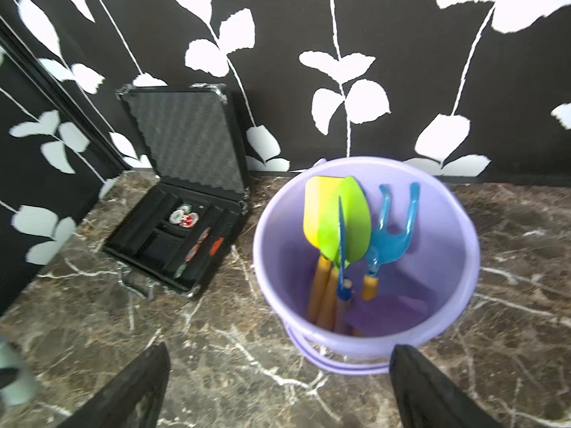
the bucket width: 20 centimeters
